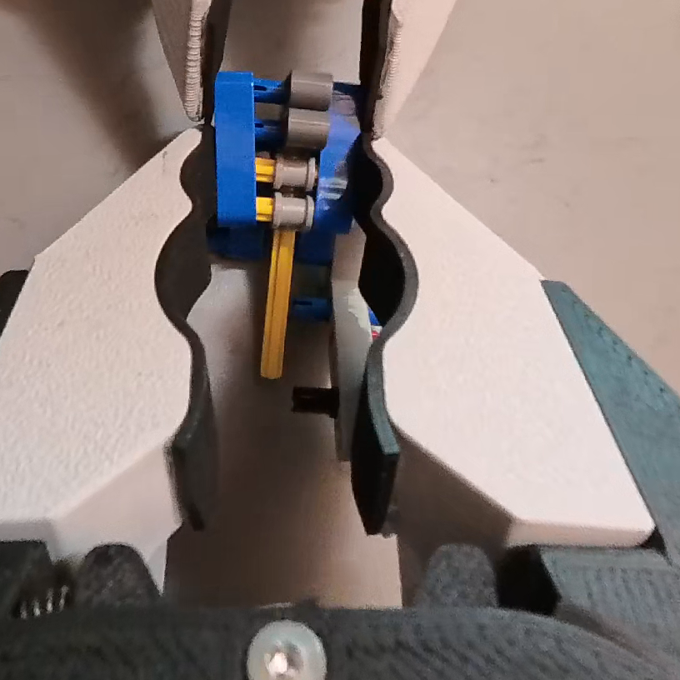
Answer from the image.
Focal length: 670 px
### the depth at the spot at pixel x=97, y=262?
roughly 9.2 cm

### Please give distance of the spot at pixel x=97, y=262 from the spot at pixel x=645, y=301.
roughly 14.9 cm

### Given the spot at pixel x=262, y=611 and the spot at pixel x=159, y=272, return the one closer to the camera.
the spot at pixel x=262, y=611

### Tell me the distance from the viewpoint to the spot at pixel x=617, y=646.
roughly 5.9 cm

